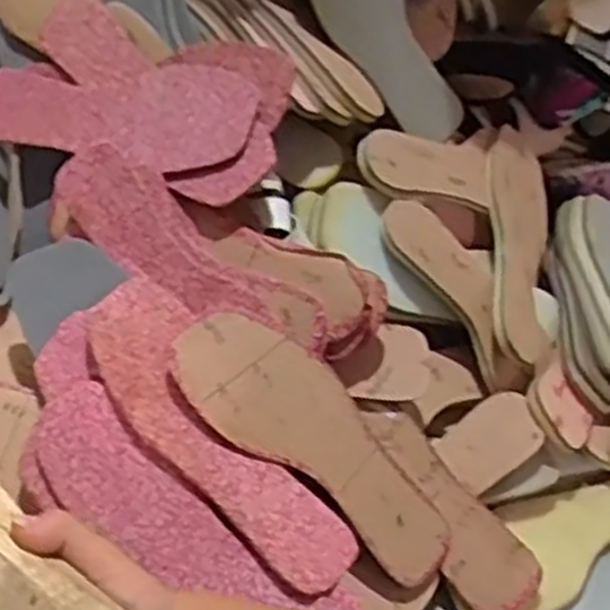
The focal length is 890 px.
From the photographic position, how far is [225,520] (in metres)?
0.567

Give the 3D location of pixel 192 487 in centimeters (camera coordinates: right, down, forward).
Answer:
(-7.3, 11.8, 57.0)

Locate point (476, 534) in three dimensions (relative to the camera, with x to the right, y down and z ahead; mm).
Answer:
(122, 164, 646)

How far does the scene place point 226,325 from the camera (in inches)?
23.54

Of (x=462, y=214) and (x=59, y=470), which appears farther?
(x=462, y=214)

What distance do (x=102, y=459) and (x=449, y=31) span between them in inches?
19.50

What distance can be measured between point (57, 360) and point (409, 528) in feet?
0.897

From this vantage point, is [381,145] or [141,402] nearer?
[141,402]

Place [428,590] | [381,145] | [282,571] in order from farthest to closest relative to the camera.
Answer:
[381,145], [428,590], [282,571]

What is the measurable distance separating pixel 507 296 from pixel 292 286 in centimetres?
23.2

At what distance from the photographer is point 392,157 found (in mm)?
713

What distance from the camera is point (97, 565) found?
1.336ft

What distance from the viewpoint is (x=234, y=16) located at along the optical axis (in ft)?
2.344

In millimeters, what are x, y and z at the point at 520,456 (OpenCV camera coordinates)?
(164, 116, 693)

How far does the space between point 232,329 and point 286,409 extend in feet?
0.215

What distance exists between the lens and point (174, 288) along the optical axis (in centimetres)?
63.3

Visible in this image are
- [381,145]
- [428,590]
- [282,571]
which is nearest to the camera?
[282,571]

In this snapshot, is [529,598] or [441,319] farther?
[441,319]

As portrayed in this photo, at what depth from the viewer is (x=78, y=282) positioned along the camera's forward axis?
0.629 meters

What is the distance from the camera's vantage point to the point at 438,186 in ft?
2.457

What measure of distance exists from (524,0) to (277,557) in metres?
0.561

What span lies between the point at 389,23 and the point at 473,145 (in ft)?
0.449

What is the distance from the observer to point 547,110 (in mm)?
870
